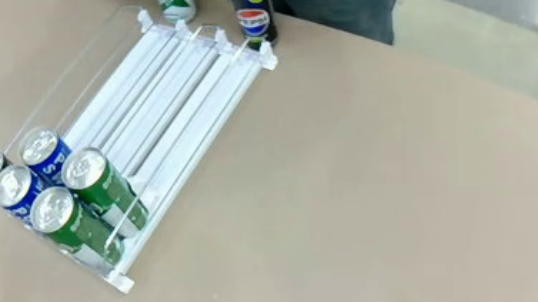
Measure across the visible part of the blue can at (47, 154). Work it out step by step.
Physical span ≈ 4.6 cm
Opposite edges: (33, 169), (62, 140)
Span in the image = √((62 − 33)² + (169 − 140)²) = 41 px
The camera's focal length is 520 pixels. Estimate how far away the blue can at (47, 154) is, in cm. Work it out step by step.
Distance from the camera = focal length × physical span ÷ span in the image = 520 × 4.6 ÷ 41 = 58.3 cm
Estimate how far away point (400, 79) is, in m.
0.65
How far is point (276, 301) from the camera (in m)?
0.56
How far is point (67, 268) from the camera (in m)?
0.64
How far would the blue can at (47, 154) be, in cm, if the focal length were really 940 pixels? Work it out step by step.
Distance from the camera = focal length × physical span ÷ span in the image = 940 × 4.6 ÷ 41 = 105.5 cm
